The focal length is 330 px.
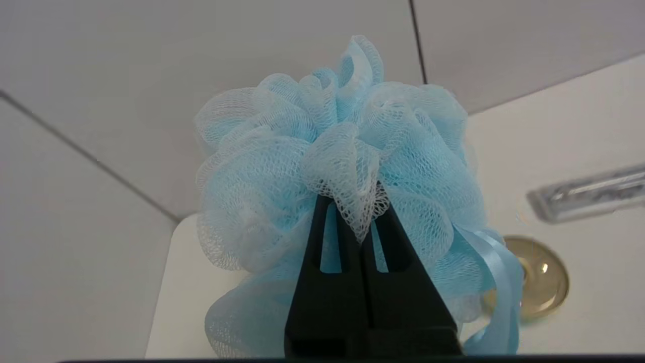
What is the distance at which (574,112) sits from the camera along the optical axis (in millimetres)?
358

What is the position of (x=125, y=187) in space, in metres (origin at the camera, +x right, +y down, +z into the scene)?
(-0.262, 0.011, 0.438)

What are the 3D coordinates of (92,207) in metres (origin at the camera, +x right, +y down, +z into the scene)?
(-0.269, 0.034, 0.382)

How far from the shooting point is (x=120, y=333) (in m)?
0.36

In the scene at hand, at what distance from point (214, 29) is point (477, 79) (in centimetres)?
29.6

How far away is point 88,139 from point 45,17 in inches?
5.49

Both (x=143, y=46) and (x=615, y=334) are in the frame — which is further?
(x=143, y=46)

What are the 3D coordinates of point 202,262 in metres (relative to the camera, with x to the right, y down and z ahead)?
(-0.158, 0.113, 0.437)

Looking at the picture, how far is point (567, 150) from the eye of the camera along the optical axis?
33.4cm

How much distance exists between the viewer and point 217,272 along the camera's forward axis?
16.43 inches

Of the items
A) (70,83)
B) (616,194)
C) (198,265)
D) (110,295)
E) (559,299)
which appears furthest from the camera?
(198,265)

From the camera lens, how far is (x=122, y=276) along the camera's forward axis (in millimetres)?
389

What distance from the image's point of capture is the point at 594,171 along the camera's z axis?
1.014ft

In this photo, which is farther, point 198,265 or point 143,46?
point 198,265

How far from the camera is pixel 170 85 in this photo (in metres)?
0.34

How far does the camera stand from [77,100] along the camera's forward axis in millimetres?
344

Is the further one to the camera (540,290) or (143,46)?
(143,46)

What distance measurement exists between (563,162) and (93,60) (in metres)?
0.48

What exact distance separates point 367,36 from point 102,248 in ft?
1.25

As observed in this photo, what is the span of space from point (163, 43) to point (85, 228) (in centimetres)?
22.5

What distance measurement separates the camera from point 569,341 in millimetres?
244

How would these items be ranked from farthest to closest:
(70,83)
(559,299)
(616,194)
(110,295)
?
(110,295)
(70,83)
(616,194)
(559,299)

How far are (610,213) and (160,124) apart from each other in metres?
0.46
